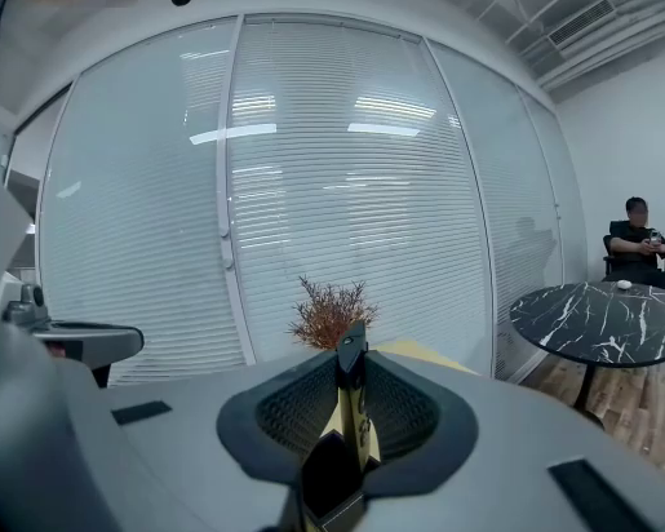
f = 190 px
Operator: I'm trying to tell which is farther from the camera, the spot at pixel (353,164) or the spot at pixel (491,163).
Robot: spot at pixel (491,163)
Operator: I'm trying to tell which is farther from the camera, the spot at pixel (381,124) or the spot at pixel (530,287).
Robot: spot at pixel (530,287)
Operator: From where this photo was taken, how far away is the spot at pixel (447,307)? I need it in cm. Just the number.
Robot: 74.3
